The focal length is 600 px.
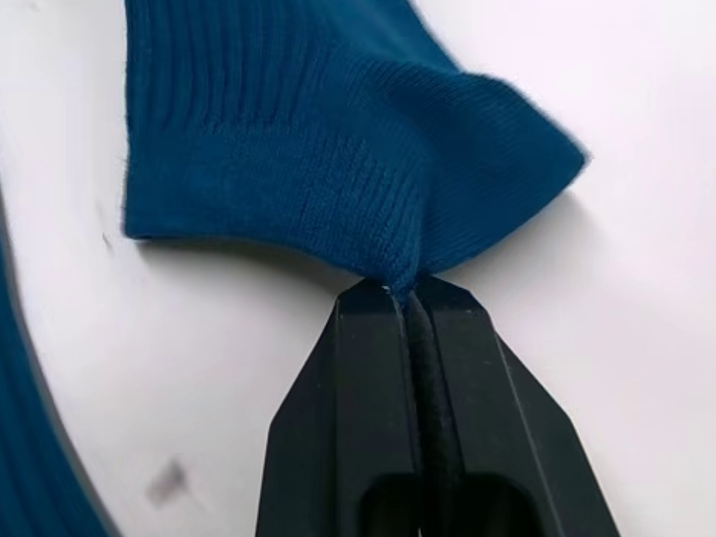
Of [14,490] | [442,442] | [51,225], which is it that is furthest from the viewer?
[51,225]

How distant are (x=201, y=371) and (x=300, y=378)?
0.04 metres

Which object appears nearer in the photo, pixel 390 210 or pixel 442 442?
pixel 442 442

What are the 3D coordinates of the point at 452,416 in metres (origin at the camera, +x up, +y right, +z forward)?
(-0.016, 0.010, 0.064)

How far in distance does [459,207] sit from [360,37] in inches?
1.47

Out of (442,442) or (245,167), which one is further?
(245,167)

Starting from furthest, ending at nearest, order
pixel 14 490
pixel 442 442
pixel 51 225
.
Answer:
pixel 51 225
pixel 14 490
pixel 442 442

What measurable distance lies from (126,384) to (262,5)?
73 millimetres

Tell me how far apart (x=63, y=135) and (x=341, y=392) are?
0.294 feet

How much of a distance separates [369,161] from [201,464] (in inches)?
2.26

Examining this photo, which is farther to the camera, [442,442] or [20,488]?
[20,488]

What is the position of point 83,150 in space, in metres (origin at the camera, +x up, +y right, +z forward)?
(0.024, -0.056, 0.118)

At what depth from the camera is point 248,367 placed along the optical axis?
104mm

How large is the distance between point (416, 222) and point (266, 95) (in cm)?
3.7

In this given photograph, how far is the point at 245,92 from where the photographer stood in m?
0.11

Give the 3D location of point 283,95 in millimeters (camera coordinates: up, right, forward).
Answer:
(32, -14, 108)

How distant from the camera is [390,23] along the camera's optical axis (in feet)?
0.41

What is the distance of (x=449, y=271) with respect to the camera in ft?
0.35

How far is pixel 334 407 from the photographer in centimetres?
6.5

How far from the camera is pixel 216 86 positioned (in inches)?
4.32

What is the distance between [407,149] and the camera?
10.5 cm

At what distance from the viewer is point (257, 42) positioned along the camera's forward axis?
110 millimetres

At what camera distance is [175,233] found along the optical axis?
0.11 metres
